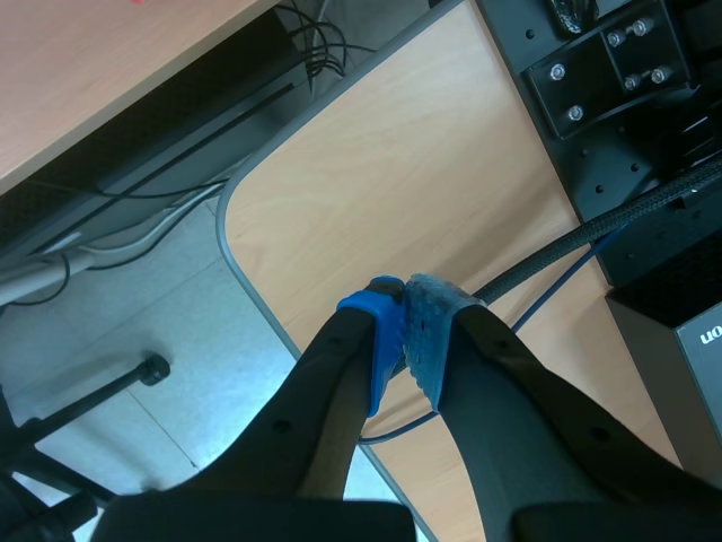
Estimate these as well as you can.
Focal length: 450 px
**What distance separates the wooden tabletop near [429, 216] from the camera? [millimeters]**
330 mm

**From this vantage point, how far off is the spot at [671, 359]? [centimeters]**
30.7 cm

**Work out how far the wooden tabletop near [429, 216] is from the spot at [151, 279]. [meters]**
0.884 m

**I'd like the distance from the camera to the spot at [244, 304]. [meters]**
1.060 m

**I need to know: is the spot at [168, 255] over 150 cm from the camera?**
no

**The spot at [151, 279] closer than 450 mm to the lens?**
no

